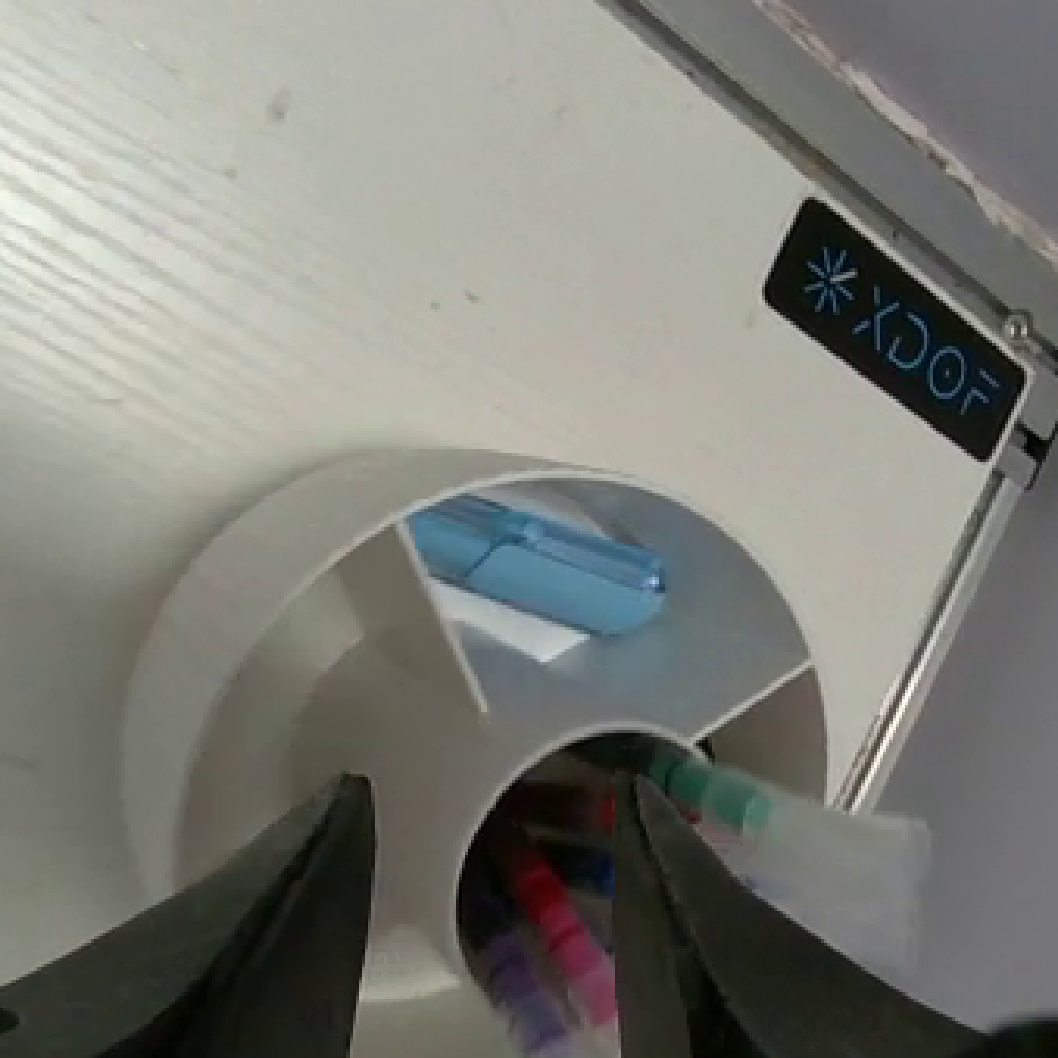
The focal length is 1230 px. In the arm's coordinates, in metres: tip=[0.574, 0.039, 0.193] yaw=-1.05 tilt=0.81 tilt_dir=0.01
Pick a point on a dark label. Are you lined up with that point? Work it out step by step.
Dark label: pixel (834, 282)
Going straight down, the gripper lands at: (198, 603)
Offset right in the picture ~ 0.190 m
Offset up in the picture ~ 0.085 m
Picture right, in the arm's axes = (cos(yaw), sin(yaw)) = (cos(-1.05), sin(-1.05)) = (0.498, -0.867)
Picture up, in the arm's axes = (-sin(yaw), cos(yaw)) = (0.867, 0.498)
Move = offset right * picture right + offset up * picture up = 0.190 * (0.498, -0.867) + 0.085 * (0.867, 0.498) = (0.168, -0.122) m
New position = tip + move = (0.574, 0.039) + (0.168, -0.122) = (0.742, -0.083) m
Distance to move = sqrt(0.168**2 + (-0.122)**2) = 0.208 m
Lined up (within 0.02 m)? 0.208 >= 0.02, so no
